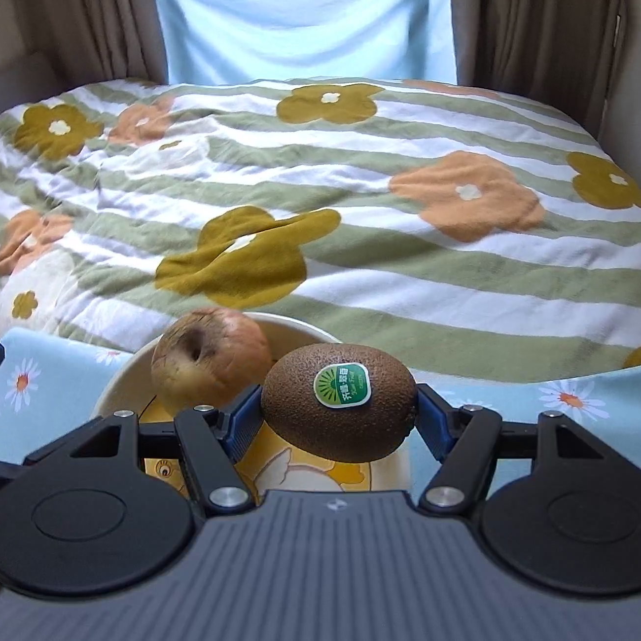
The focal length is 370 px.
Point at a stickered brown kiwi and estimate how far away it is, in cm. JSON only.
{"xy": [338, 410], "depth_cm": 11.4}
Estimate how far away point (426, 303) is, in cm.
48.9
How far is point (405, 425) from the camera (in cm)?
11.6
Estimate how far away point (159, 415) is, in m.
0.219
